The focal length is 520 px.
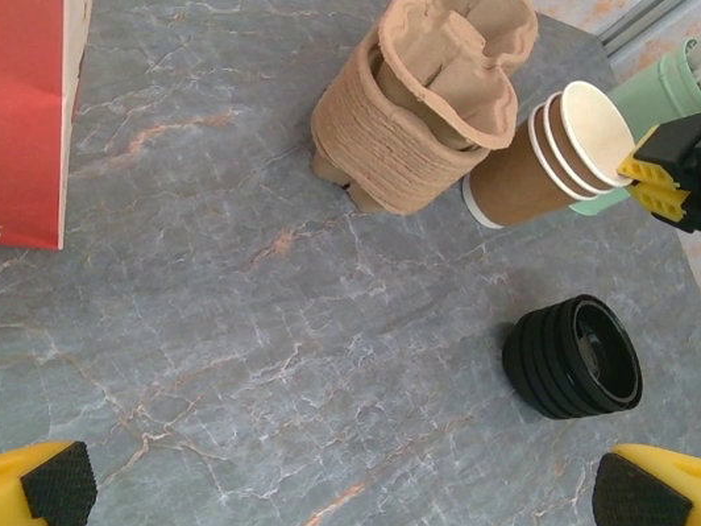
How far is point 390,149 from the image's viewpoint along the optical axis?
321 mm

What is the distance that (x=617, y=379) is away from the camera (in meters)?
0.410

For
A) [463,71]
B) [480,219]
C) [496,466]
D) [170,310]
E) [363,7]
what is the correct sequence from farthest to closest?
1. [363,7]
2. [480,219]
3. [496,466]
4. [463,71]
5. [170,310]

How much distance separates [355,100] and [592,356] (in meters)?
0.275

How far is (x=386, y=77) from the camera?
30.5cm

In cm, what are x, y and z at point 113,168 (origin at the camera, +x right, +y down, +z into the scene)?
(-14.6, -5.8, 31.6)

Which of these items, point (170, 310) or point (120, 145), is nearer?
point (170, 310)

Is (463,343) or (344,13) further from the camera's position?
(344,13)

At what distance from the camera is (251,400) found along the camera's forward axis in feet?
1.010

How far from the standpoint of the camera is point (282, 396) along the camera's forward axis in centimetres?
31.9

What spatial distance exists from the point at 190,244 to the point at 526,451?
299 millimetres

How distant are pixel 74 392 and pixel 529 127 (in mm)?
363

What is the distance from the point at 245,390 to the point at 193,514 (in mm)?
72

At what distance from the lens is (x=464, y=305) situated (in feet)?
1.403

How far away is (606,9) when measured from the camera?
0.752m

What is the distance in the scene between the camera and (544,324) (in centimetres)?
39.3

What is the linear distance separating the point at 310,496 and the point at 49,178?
222 millimetres

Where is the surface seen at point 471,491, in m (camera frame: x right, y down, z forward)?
(0.086, 0.162, 0.366)

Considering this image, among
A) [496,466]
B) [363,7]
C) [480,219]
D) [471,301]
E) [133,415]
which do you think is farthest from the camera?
[363,7]

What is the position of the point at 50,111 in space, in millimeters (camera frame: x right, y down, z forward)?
(-106, -53, 180)

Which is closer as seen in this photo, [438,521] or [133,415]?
[133,415]

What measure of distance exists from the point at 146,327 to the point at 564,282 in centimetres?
39.1

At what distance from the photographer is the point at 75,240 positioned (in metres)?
0.289
